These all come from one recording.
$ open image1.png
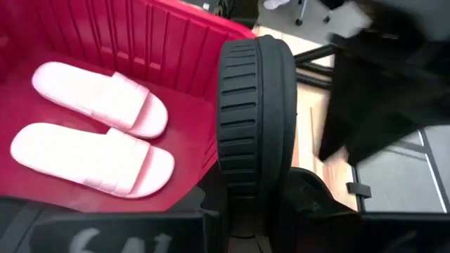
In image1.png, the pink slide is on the left.
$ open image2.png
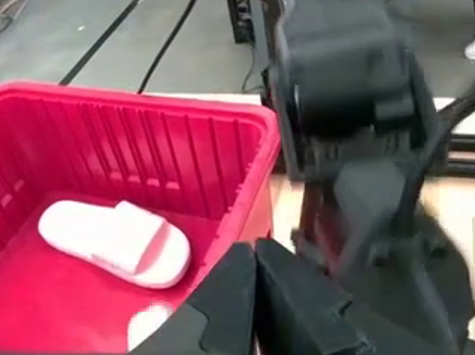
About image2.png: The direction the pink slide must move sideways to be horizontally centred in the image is right.
